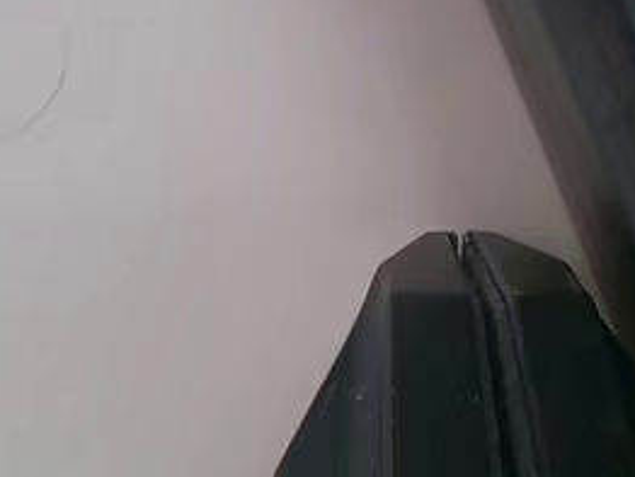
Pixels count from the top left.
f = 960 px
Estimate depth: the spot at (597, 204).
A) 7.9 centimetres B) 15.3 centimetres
A) 7.9 centimetres
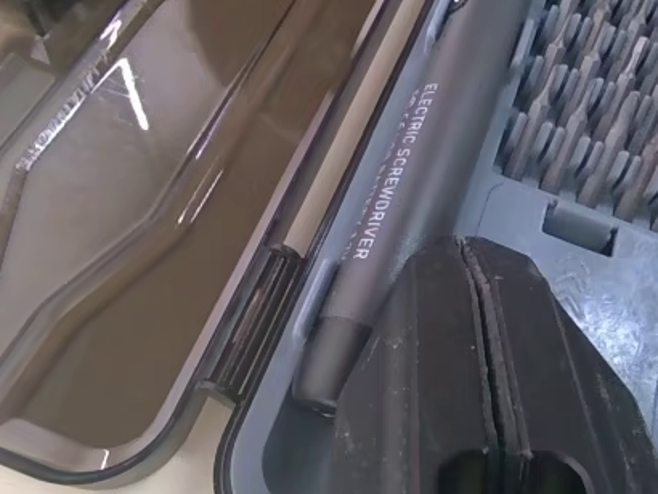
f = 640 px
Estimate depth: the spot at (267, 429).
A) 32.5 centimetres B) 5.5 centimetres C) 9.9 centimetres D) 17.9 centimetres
C) 9.9 centimetres
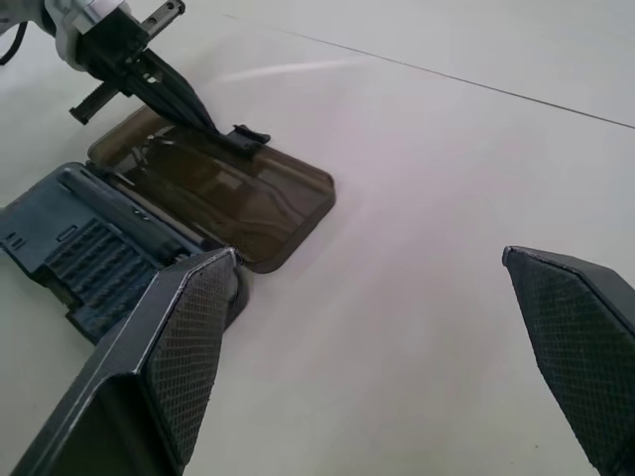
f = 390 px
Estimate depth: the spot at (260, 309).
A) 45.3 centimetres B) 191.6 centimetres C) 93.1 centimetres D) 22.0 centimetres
D) 22.0 centimetres
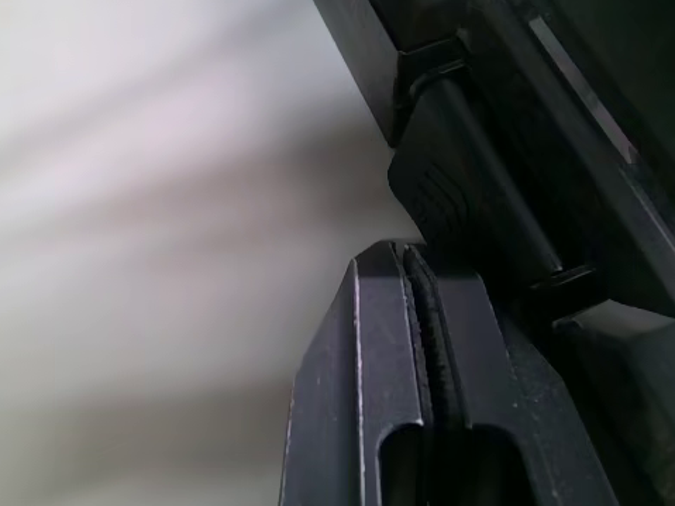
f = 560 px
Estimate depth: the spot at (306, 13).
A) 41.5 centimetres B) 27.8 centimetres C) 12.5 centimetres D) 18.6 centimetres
C) 12.5 centimetres
